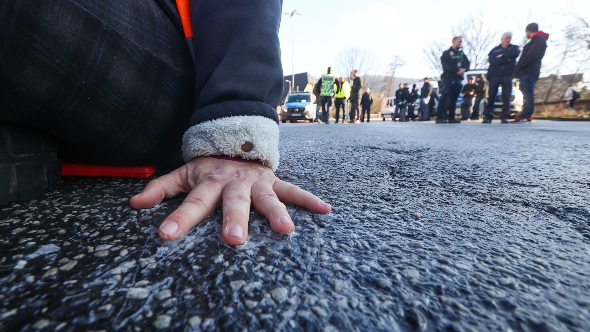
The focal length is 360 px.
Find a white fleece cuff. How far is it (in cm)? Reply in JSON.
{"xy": [234, 139], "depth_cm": 45.6}
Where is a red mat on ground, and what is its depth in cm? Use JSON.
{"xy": [106, 171], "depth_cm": 50.7}
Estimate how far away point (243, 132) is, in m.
0.456
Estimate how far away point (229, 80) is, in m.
0.462
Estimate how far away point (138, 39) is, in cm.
45.1
